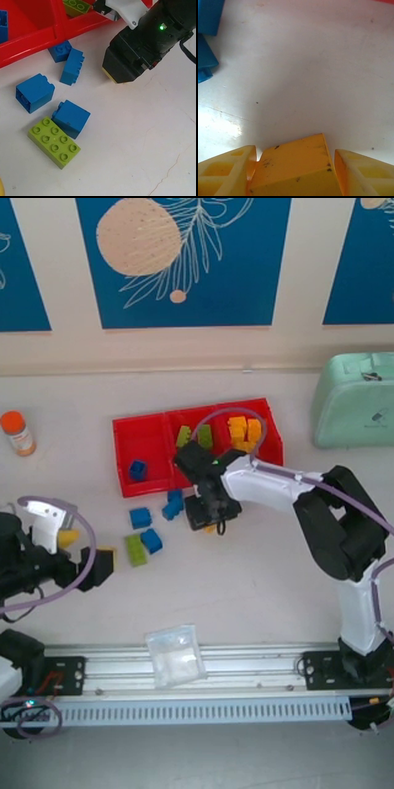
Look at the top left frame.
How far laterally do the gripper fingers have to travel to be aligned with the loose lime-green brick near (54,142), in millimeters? 72 millimeters left.
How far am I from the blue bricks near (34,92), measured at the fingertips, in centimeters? ~22.1 centimeters.
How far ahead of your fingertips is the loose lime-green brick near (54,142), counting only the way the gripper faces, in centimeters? ~15.8 centimeters.
